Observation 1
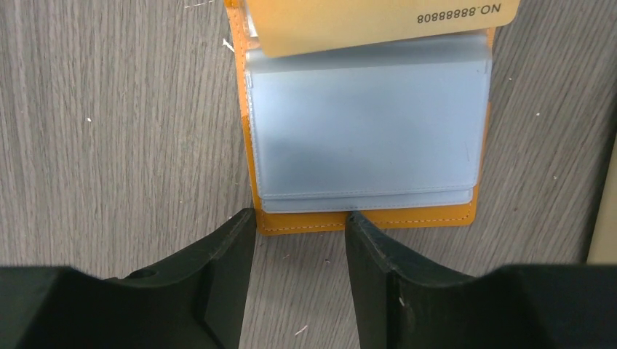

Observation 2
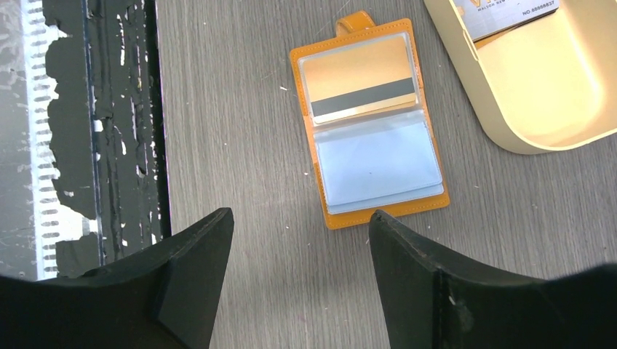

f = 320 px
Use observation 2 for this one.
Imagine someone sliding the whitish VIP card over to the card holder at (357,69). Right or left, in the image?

left

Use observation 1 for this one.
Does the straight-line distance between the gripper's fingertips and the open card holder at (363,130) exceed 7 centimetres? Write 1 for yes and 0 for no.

0

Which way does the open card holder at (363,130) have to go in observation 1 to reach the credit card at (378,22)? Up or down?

up

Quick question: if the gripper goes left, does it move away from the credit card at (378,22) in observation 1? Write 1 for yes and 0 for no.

1

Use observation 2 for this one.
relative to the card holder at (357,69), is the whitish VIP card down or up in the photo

up

